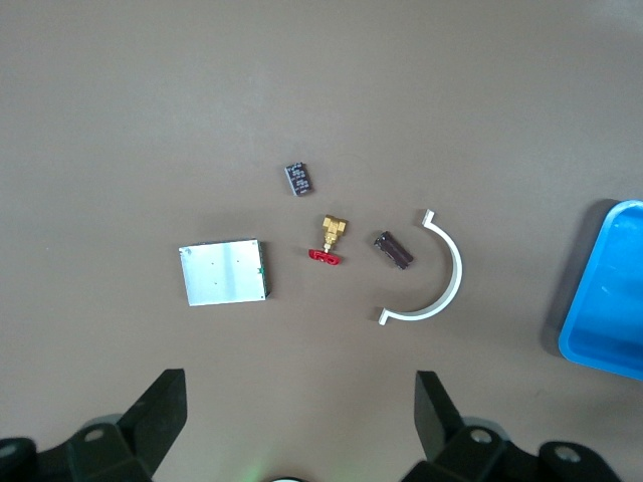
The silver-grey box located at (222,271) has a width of 0.132 m.
